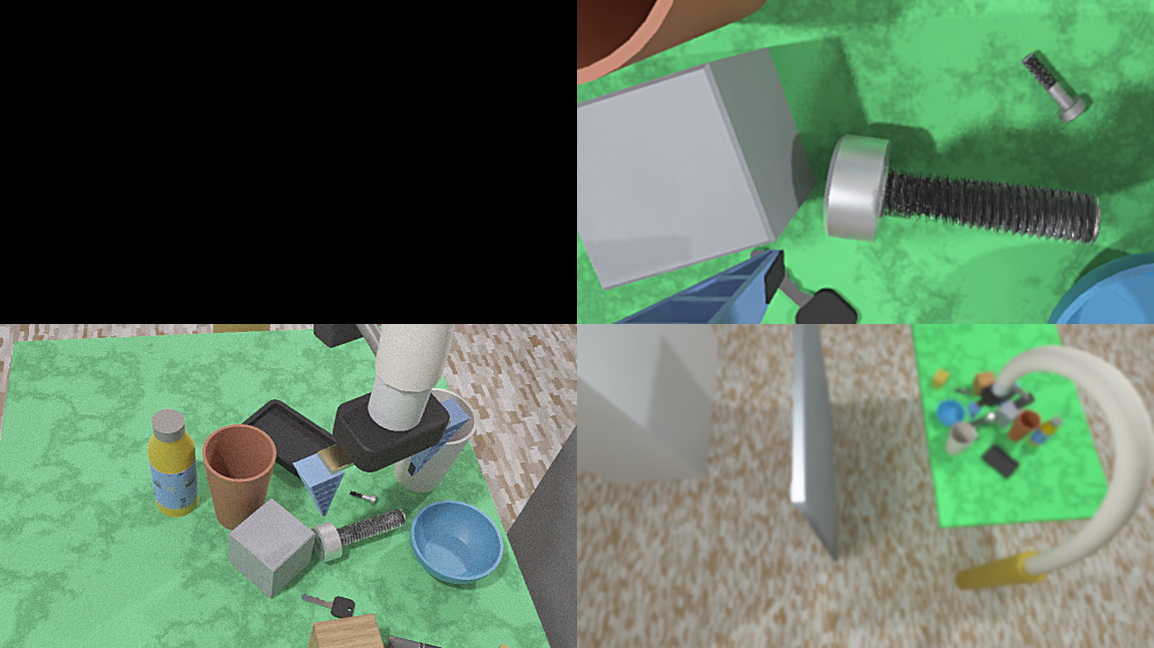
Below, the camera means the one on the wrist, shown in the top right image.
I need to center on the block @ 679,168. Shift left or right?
left
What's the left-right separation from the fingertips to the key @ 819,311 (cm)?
left by 5.9 cm
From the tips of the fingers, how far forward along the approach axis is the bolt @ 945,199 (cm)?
about 5.3 cm
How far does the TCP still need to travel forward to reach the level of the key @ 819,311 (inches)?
about 3.0 in
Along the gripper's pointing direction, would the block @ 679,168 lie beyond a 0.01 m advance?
yep
